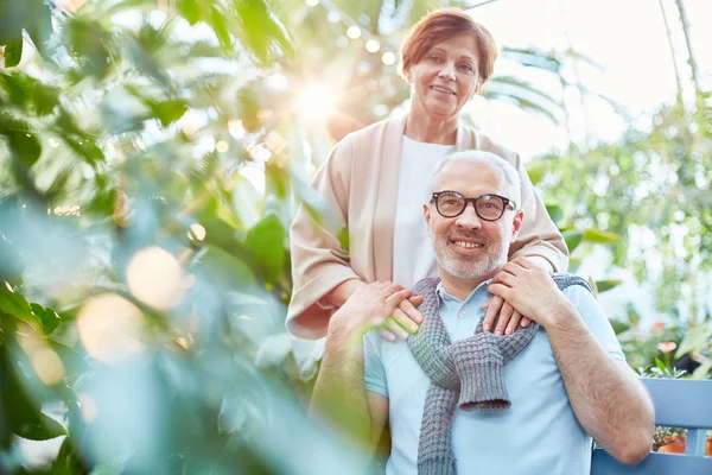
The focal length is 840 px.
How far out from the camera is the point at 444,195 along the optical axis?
64.8 inches

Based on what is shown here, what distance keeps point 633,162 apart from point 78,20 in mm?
6968

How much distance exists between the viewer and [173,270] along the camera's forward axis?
795 millimetres

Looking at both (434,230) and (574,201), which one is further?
(574,201)

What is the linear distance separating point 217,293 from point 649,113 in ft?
21.8

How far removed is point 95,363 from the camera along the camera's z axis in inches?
30.7

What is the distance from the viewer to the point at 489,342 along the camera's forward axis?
1.54m

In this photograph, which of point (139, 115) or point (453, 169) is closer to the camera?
point (139, 115)

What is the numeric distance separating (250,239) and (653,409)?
1138 mm

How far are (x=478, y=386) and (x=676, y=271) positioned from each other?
540cm

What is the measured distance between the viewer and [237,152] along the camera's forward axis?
58 centimetres

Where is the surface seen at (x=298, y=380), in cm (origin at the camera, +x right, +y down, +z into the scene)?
(-14, 36, 210)

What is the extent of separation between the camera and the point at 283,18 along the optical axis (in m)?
0.53

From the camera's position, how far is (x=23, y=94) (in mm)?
582

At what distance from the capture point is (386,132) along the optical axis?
1913 millimetres

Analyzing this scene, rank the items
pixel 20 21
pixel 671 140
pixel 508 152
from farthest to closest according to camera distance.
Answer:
pixel 671 140 > pixel 508 152 > pixel 20 21

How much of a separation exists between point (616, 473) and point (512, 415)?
25 cm

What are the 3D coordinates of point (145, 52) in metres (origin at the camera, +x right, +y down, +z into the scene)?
(-0.12, -0.11, 0.49)

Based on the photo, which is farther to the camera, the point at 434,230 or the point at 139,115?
the point at 434,230

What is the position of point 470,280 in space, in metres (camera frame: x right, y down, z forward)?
(0.23, 0.09, 1.70)

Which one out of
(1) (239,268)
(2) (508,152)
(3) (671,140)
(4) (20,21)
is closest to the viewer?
(4) (20,21)

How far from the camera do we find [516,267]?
63.4 inches

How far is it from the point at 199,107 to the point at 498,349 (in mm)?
1099
